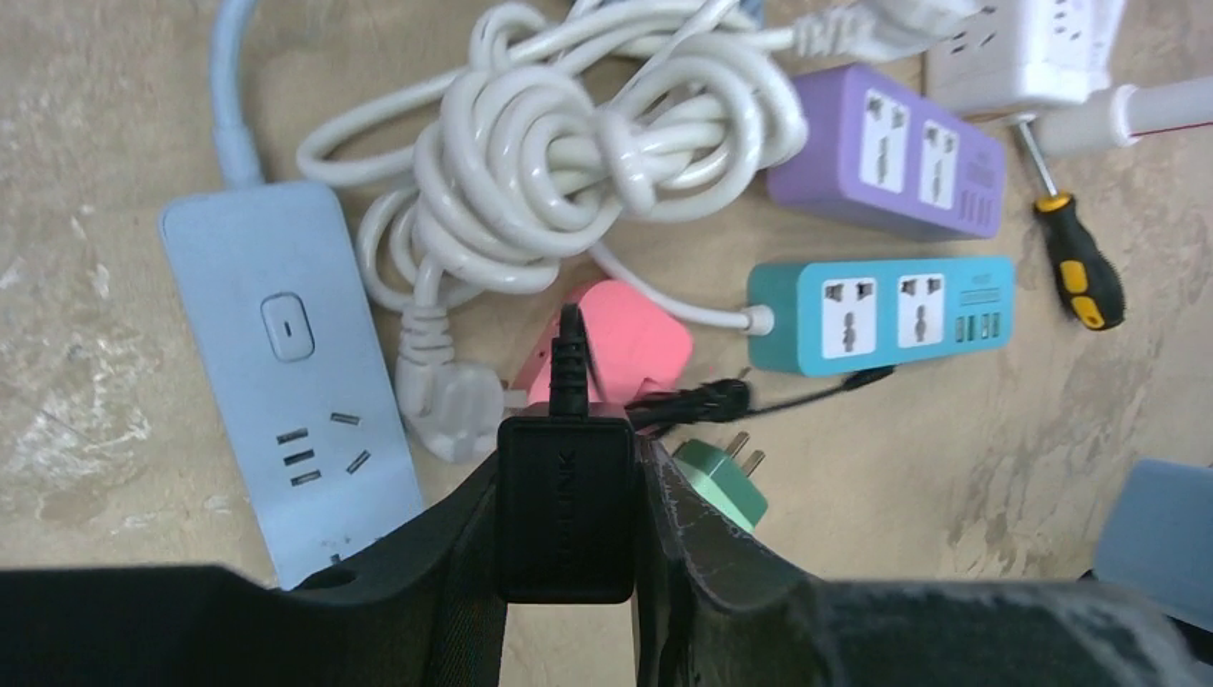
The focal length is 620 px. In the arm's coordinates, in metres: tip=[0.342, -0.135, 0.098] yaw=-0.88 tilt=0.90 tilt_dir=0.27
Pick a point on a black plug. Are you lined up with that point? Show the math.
Black plug: at (567, 444)
Going straight down, the gripper lands at: (582, 449)
Error right in the picture ≈ -0.014 m
Error up in the picture ≈ 0.006 m
Picture right, in the arm's axes = (cos(yaw), sin(yaw)) = (cos(-0.88), sin(-0.88)) = (0.637, -0.771)
Picture up, in the arm's axes = (-sin(yaw), cos(yaw)) = (0.771, 0.637)
Move = error right × picture right + error up × picture up = -0.014 × (0.637, -0.771) + 0.006 × (0.771, 0.637) = (-0.004, 0.015) m
Goal = tip + move = (0.342, -0.135) + (-0.004, 0.015) = (0.338, -0.120) m
Distance to move = √((-0.004)² + 0.015²) = 0.016 m
Lined up (within 0.02 m)? 0.016 < 0.02, so yes
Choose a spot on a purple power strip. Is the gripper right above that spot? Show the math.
Purple power strip: at (899, 171)
Going straight down, the gripper lands at: (582, 449)
Error right in the picture ≈ 0.153 m
Error up in the picture ≈ 0.090 m
Picture right, in the arm's axes = (cos(yaw), sin(yaw)) = (cos(-0.88), sin(-0.88)) = (0.637, -0.771)
Picture up, in the arm's axes = (-sin(yaw), cos(yaw)) = (0.771, 0.637)
Move = error right × picture right + error up × picture up = 0.153 × (0.637, -0.771) + 0.090 × (0.771, 0.637) = (0.167, -0.061) m
Goal = tip + move = (0.342, -0.135) + (0.167, -0.061) = (0.509, -0.196) m
Distance to move = √(0.167² + (-0.061)²) = 0.178 m
Lined up (within 0.02 m)? 0.178 ≥ 0.02, so no
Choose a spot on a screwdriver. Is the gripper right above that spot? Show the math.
Screwdriver: at (1084, 275)
Going straight down, the gripper lands at: (582, 449)
Error right in the picture ≈ 0.377 m
Error up in the picture ≈ 0.061 m
Picture right, in the arm's axes = (cos(yaw), sin(yaw)) = (cos(-0.88), sin(-0.88)) = (0.637, -0.771)
Picture up, in the arm's axes = (-sin(yaw), cos(yaw)) = (0.771, 0.637)
Move = error right × picture right + error up × picture up = 0.377 × (0.637, -0.771) + 0.061 × (0.771, 0.637) = (0.287, -0.252) m
Goal = tip + move = (0.342, -0.135) + (0.287, -0.252) = (0.629, -0.387) m
Distance to move = √(0.287² + (-0.252)²) = 0.382 m
Lined up (within 0.02 m)? 0.382 ≥ 0.02, so no
